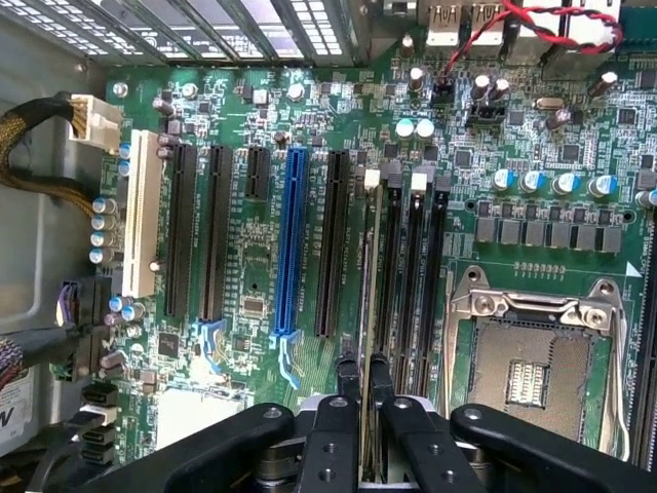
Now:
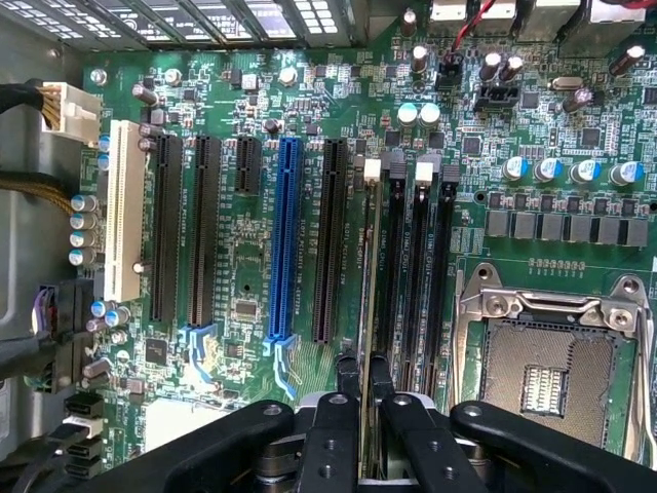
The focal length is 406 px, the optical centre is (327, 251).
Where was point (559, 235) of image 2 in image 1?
[542, 241]
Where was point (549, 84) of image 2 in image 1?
[534, 104]
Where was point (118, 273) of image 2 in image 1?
[136, 271]
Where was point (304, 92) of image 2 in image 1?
[310, 107]
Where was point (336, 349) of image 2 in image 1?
[336, 344]
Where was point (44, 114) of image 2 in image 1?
[73, 124]
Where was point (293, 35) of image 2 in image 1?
[300, 55]
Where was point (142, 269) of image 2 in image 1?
[157, 268]
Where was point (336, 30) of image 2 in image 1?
[340, 52]
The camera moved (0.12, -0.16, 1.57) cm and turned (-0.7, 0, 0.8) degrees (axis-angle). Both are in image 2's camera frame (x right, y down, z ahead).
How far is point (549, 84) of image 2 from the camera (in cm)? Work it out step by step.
Same point in image 1: (534, 104)
Lens distortion: small
Corrected for the turn = (534, 104) rotated by (0.7, 0, -0.8) degrees = (533, 95)
Disparity in x = 533 − 549 = -16 px
Pixels from centre = 533 − 327 = 206 px
Depth = (focal length × move right − pixels from centre × move ahead) ÷ disparity = (406 × 0.12 − 206 × 1.57) ÷ (-16) = (48.72 − 323.42) ÷ (-16) = -274.7 ÷ (-16) = 17.2 cm
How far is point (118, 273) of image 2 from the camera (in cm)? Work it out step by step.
Same point in image 1: (136, 271)
Lens distortion: small
Corrected for the turn = (136, 271) rotated by (0.7, 0, -0.8) degrees = (136, 269)
Disparity in x = 136 − 118 = 18 px
Pixels from centre = 136 − 327 = -191 px
Depth = (focal length × move right − pixels from centre × move ahead) ÷ disparity = (406 × 0.12 − (-191) × 1.57) ÷ 18 = (48.72 − (-299.87)) ÷ 18 = 348.59 ÷ 18 = 19.4 cm
